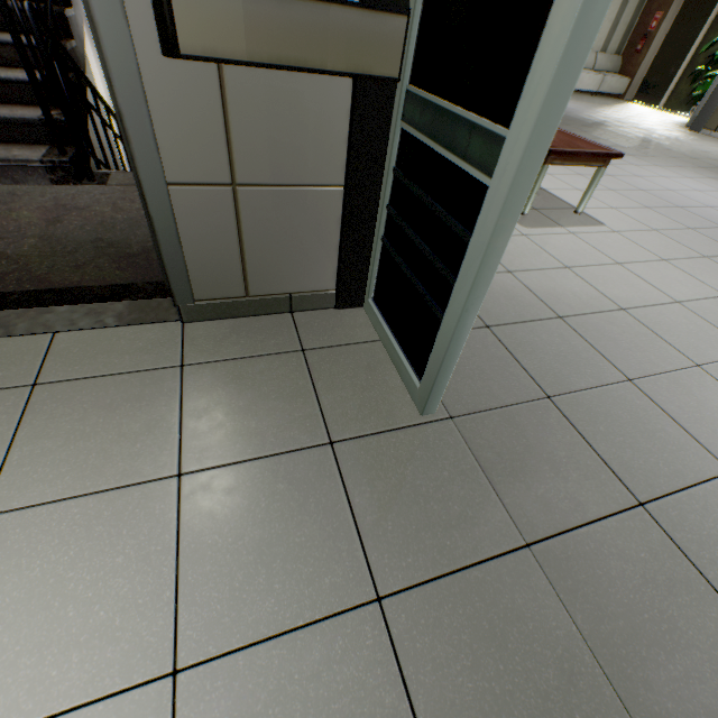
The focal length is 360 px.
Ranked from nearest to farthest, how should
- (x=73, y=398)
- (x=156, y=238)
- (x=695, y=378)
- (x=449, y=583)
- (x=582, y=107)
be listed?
(x=449, y=583) < (x=73, y=398) < (x=156, y=238) < (x=695, y=378) < (x=582, y=107)

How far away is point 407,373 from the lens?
1.50m

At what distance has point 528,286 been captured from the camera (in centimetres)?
229

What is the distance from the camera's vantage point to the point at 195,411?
1328 millimetres

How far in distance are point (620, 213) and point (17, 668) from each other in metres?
4.84

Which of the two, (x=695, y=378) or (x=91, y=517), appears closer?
(x=91, y=517)

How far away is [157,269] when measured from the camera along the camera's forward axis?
1945 mm

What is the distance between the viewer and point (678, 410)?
64.3 inches

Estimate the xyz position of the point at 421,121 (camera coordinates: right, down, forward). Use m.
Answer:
(0.20, -0.78, 1.18)

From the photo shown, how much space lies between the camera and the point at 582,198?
3305 mm

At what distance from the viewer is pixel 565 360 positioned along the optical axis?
180 centimetres

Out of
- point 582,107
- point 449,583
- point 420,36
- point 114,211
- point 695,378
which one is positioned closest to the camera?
point 449,583

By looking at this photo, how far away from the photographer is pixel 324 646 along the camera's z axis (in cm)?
88

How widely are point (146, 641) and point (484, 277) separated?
125cm

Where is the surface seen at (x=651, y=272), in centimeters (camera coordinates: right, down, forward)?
(217, -65, 267)

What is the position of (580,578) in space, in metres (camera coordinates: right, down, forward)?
(0.66, 0.65, 1.07)

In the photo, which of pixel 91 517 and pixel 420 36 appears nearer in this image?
pixel 91 517

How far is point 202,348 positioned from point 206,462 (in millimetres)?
570

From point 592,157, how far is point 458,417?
2.85 metres

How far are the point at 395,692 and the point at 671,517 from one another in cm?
110

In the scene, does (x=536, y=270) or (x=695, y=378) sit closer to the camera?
(x=695, y=378)

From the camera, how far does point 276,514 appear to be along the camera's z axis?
1096mm

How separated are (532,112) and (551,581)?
1.22 metres
